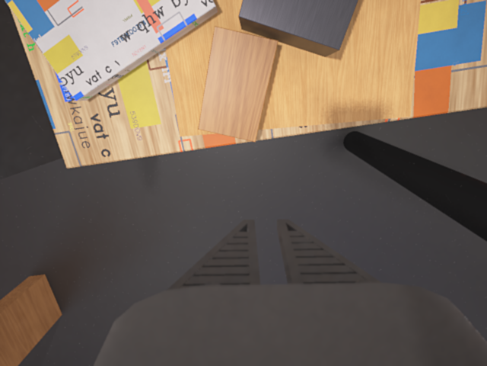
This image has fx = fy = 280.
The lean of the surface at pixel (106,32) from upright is 90°.
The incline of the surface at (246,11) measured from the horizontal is 0°.
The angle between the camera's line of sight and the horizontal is 72°.
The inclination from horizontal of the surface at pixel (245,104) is 0°.
